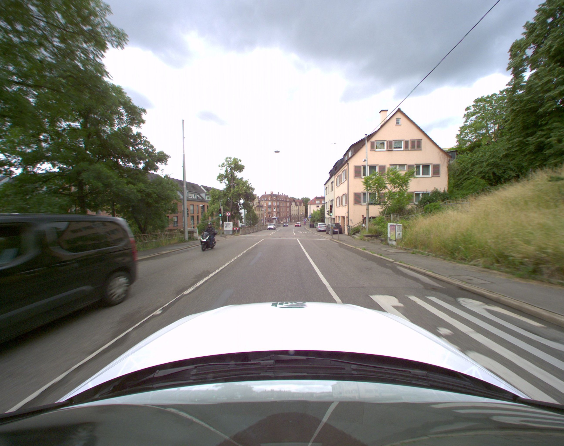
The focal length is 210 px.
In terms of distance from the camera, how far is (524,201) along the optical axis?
9680mm

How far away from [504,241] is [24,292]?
10.5 metres

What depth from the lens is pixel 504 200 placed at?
455 inches

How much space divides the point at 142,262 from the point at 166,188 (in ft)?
42.5

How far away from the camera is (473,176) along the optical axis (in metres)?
25.0

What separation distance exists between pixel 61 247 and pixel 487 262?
10.5 m

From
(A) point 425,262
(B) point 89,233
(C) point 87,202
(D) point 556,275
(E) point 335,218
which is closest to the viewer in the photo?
(B) point 89,233

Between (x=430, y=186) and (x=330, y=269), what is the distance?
21934 mm

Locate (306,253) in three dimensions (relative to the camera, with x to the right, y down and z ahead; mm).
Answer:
(1033, 1585, 10574)

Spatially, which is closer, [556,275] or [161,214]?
[556,275]

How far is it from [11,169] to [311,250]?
16021 mm

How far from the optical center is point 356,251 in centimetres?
1188

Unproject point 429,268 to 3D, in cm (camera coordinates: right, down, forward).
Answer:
(472, 150, 693)

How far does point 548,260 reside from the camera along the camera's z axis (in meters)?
5.06

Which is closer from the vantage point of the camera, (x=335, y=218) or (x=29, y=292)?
(x=29, y=292)

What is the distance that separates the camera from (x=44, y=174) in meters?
13.4

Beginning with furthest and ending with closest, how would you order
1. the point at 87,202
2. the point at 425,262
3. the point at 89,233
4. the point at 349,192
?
the point at 349,192 > the point at 87,202 > the point at 425,262 > the point at 89,233

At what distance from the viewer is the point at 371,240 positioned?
53.5ft

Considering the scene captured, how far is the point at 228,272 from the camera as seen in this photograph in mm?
6708

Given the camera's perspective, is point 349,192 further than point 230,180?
No

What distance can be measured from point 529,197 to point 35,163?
26.6m

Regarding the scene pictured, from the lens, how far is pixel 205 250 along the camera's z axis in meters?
12.7

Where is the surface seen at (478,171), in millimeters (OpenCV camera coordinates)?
(21730, -5544, 23799)
